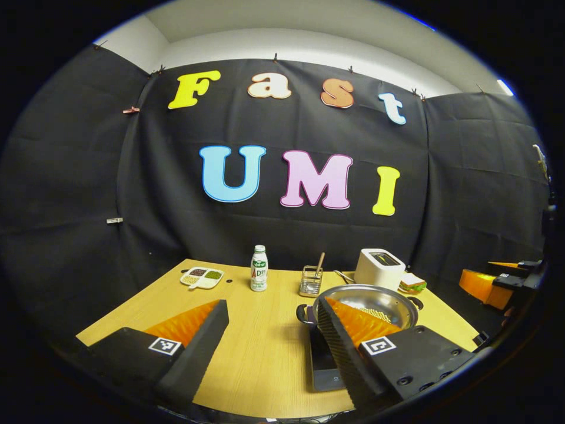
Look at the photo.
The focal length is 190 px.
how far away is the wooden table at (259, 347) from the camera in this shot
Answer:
Approximately 35.1 centimeters
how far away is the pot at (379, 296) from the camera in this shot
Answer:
Approximately 43.8 centimeters
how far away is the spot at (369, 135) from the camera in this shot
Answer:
Approximately 85.6 centimeters
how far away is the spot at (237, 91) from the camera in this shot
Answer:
Approximately 83.0 centimeters
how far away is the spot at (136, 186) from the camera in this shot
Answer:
Approximately 81.6 centimeters
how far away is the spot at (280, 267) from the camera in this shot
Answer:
Approximately 95.1 centimeters
